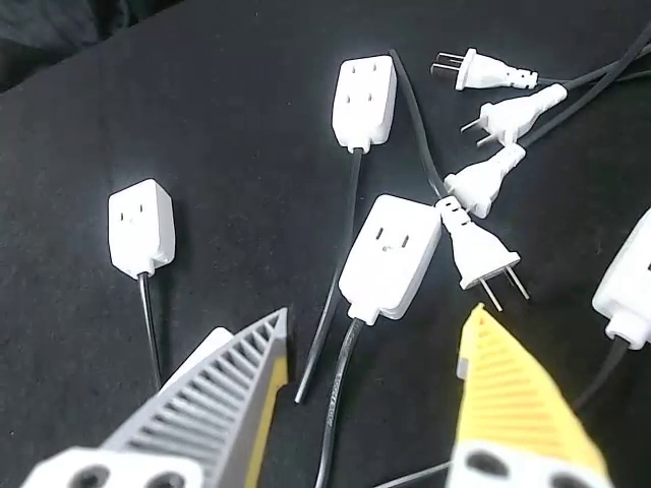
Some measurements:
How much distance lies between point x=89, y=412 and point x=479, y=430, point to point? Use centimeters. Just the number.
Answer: 19.7
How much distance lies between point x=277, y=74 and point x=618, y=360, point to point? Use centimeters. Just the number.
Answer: 24.1
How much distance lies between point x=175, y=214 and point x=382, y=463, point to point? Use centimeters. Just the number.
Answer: 17.0
